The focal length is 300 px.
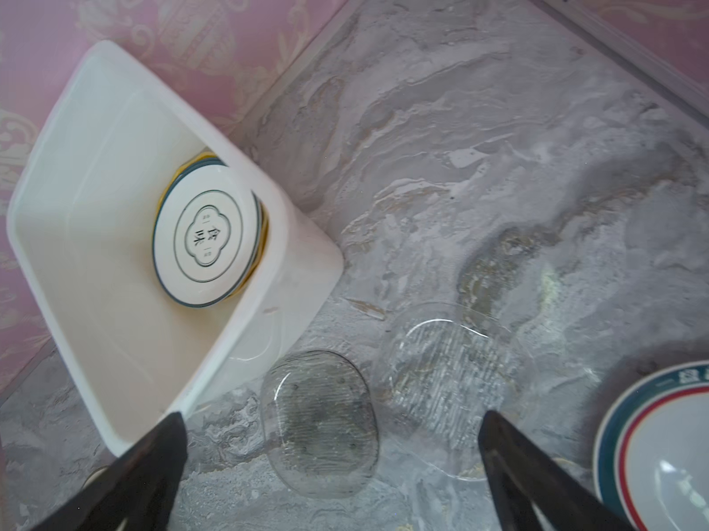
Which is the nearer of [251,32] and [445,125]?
[445,125]

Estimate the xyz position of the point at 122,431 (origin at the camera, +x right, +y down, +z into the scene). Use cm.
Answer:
(-18.1, 12.1, 22.1)

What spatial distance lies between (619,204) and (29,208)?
60.1 cm

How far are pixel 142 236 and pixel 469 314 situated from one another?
437 millimetres

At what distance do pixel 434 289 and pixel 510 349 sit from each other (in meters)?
0.087

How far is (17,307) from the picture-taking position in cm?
46.9

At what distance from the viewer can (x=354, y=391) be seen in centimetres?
34.6

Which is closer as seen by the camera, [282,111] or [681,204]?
[681,204]

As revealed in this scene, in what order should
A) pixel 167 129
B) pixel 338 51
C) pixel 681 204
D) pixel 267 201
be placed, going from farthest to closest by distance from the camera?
pixel 338 51
pixel 167 129
pixel 681 204
pixel 267 201

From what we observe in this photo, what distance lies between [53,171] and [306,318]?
1.065ft

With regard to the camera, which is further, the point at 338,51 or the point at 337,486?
the point at 338,51

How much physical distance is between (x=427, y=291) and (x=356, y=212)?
0.121 meters

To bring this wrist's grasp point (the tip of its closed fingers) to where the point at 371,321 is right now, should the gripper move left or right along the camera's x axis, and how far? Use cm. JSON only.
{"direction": "right", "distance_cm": 2.7}

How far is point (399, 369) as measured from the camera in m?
0.333

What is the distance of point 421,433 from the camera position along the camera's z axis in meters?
0.320

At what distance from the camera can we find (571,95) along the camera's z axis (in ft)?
1.013

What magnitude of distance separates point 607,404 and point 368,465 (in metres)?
0.228

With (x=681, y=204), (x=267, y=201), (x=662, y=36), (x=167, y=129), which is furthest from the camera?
(x=167, y=129)

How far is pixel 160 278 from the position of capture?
14.94 inches

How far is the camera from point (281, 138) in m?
0.411

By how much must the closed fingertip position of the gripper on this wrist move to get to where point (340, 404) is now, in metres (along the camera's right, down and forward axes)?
(-0.009, 0.102, 0.254)

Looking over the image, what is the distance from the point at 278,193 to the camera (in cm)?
19.0

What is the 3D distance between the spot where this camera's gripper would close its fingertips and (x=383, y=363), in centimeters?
25.3

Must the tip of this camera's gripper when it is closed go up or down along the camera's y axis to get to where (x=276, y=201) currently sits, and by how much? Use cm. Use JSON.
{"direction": "up", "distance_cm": 8.8}

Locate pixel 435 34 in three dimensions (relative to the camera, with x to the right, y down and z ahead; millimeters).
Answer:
(94, -256, 357)

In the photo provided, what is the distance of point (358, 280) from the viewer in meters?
0.357

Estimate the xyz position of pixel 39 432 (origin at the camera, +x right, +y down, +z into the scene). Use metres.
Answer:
(-0.598, 0.296, 0.524)
